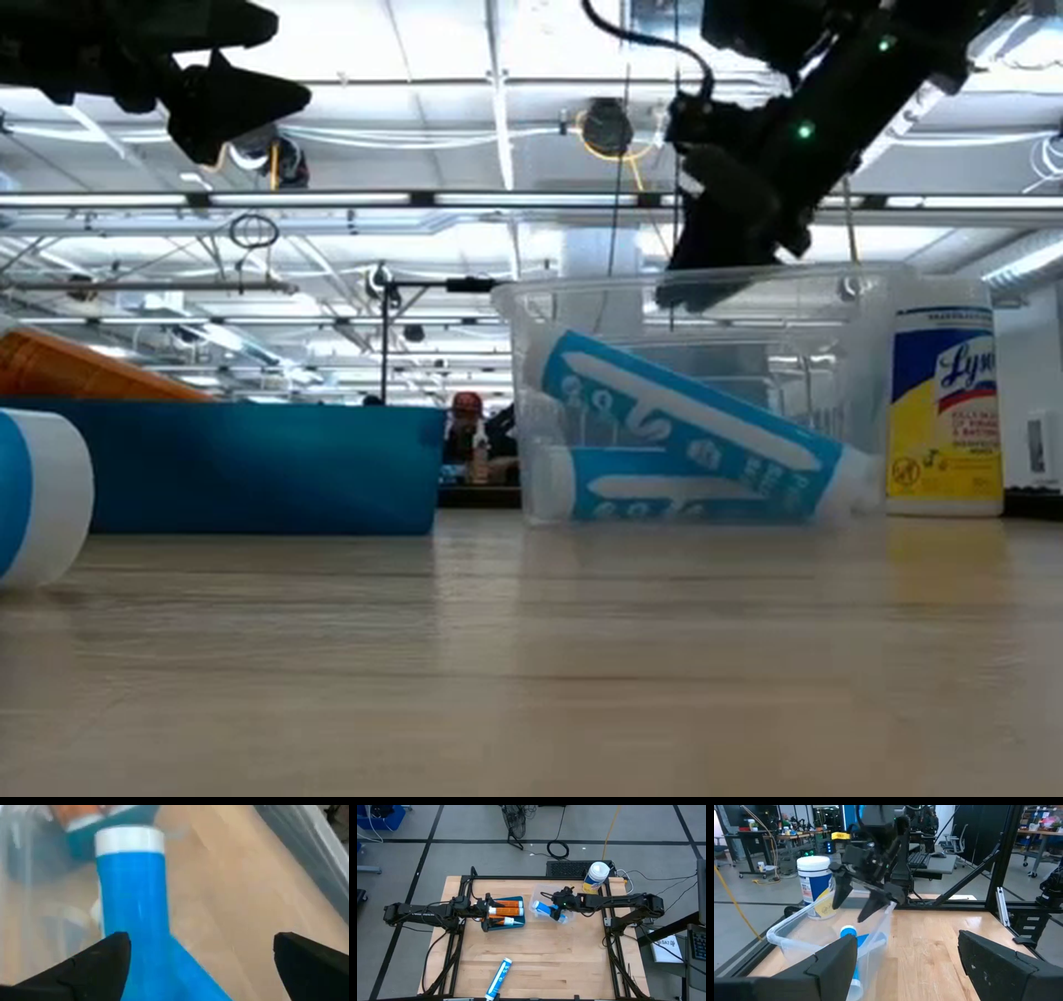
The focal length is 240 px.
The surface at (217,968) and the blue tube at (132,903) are 146 millimeters apart.
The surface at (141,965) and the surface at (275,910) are 208 millimeters apart.
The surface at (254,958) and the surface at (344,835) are 1507 millimeters apart.
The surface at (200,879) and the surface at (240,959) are 105 millimeters apart.
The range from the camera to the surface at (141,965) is 137 millimeters.
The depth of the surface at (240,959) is 256 millimeters.
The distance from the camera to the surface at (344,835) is 1356 millimeters.
